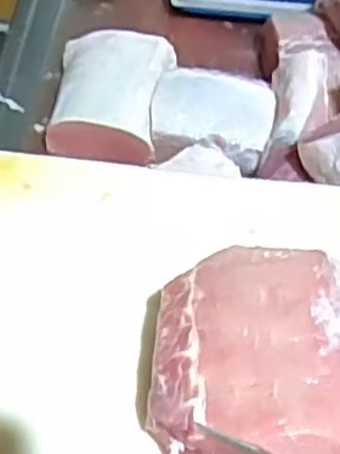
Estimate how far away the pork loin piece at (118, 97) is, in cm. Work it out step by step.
Opposite edges: (127, 30), (97, 160)
Actual span ~ 14.9 cm
Apparent span = sqrt((127 - 97)**2 + (160 - 30)**2) = 133 px
Focal length ~ 750 px
Distance from the camera = focal length * actual span / apparent span = 750 * 14.9 / 133 = 84.0 cm
